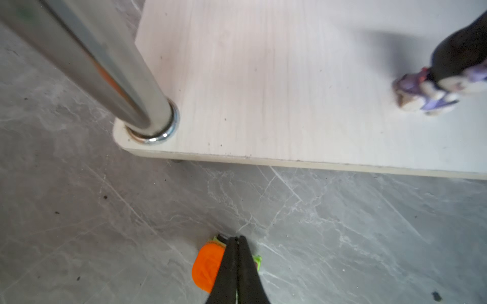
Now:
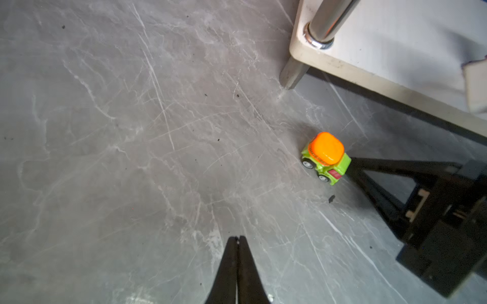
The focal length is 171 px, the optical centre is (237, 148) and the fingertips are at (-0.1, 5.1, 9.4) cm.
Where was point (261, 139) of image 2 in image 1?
[143, 254]
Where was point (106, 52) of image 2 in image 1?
out of view
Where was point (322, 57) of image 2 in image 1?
[161, 154]
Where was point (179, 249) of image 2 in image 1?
out of view
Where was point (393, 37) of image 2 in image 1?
[283, 73]
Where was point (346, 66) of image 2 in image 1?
[203, 156]
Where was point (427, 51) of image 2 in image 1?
[338, 80]
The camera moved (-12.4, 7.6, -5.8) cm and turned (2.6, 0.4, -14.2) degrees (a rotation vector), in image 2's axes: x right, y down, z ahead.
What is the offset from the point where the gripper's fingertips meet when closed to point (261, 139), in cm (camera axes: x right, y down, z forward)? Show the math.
Same point in image 1: (143, 254)
Lens distortion: small
With the camera's turn undone = (143, 254) rotated by (-2.6, -0.4, 14.2) degrees = (114, 238)
Parallax in x = 114 - 261 = -147 px
Pixels from centre = 114 - 237 = -123 px
Depth = (focal length * move right - pixels from centre * move ahead) / parallax = (171 * (-12.4) - (-123) * (-5.8)) / (-147) = (-2120.4 - 713.4) / (-147) = -2833.8 / (-147) = 19.3 cm
Right of the camera = (x - centre x) * depth / focal length = (261 - 237) * 19.3 / 171 = 2.7 cm
Down from the camera = (y - centre y) * depth / focal length = (139 - 148) * 19.3 / 171 = -1.0 cm
Offset = (right, down, depth) - fingertips = (2.7, -1.0, 19.3) - (-0.1, 5.1, 9.4) = (2.8, -6.1, 9.9) cm
If I closed now, would that point be between the fingertips? no
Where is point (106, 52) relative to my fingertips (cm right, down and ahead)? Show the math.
Same point in image 1: out of view, so can't triangulate
Depth by eye: about 19.1 cm
Right of the camera: about -14.6 cm
Down from the camera: about -10.1 cm
Offset = (right, down, depth) - fingertips = (-14.6, -10.1, 19.1) - (-0.1, 5.1, 9.4) = (-14.5, -15.2, 9.7) cm
If I closed now, would that point be between the fingertips? no
